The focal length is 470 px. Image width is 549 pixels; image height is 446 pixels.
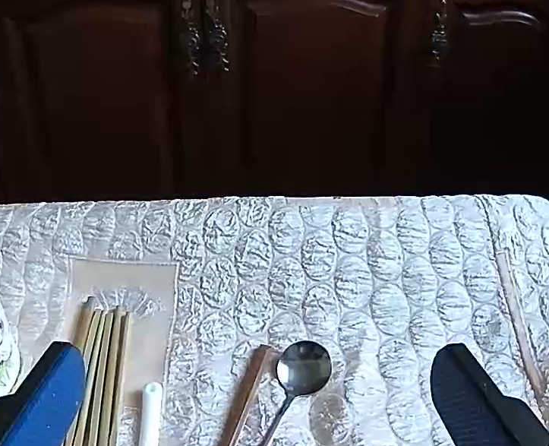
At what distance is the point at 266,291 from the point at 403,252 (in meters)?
0.122

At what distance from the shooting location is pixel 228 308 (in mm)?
375

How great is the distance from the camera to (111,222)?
0.400 meters

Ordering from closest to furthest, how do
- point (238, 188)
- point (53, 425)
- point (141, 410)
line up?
point (53, 425) < point (141, 410) < point (238, 188)

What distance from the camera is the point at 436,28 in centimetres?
76.3

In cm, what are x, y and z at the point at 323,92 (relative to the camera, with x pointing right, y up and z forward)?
(9.0, 23.8, 83.0)

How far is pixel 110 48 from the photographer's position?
74.0 cm

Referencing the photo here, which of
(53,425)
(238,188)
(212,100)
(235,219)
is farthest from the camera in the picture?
(238,188)

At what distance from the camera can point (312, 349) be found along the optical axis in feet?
1.140

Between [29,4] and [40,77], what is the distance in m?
0.141

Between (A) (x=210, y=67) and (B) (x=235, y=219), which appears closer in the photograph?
(B) (x=235, y=219)

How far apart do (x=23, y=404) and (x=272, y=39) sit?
76.7cm

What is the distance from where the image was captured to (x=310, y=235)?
1.313 ft

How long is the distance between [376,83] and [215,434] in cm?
70.2

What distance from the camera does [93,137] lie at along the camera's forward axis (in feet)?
2.767

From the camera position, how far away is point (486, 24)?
2.498ft

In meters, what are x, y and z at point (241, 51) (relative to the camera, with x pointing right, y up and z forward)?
(-0.054, 0.295, 0.769)

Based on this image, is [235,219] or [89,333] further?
[235,219]

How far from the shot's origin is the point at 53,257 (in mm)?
388

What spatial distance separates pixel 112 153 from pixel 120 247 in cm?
53.4

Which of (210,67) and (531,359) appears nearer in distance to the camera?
(531,359)

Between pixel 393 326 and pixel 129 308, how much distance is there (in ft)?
0.716

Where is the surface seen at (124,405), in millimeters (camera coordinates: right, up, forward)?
(-107, -132, 309)
